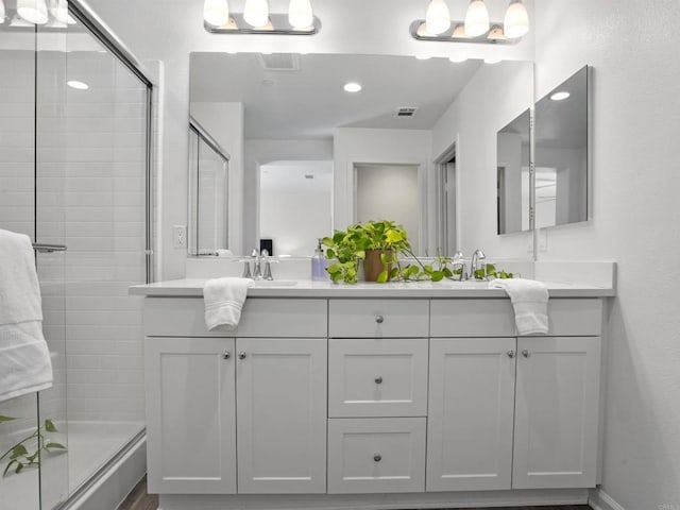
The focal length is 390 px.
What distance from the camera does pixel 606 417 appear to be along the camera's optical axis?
1.43 metres

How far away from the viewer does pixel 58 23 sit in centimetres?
124

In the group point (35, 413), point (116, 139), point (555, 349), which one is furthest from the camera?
point (116, 139)

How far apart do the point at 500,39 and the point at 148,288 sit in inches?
76.3

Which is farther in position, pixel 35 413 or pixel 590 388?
pixel 590 388

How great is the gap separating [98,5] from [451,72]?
171 cm

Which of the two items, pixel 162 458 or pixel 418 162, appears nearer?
pixel 162 458

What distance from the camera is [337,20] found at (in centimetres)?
188

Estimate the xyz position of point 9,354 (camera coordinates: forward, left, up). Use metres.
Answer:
(0.95, 0.81, -0.24)

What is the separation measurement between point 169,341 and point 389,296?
77 cm

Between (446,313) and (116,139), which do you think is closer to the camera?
(446,313)

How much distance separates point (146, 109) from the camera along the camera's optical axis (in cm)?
180

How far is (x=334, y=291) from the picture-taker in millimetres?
1334

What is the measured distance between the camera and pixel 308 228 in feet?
6.13

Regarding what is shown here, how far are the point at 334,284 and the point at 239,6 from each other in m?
1.41

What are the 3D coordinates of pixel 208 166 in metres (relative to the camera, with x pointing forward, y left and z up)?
(1.89, 0.64, 0.43)

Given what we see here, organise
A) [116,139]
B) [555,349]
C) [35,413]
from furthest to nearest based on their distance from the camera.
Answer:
1. [116,139]
2. [555,349]
3. [35,413]

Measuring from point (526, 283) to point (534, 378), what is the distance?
34 centimetres

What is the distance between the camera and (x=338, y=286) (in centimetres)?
143

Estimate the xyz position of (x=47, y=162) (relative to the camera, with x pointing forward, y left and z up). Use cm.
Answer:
(126, 95, 30)

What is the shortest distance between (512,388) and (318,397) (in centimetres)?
69

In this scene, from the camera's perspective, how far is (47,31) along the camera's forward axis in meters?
1.21

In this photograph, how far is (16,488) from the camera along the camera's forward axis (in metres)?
1.20
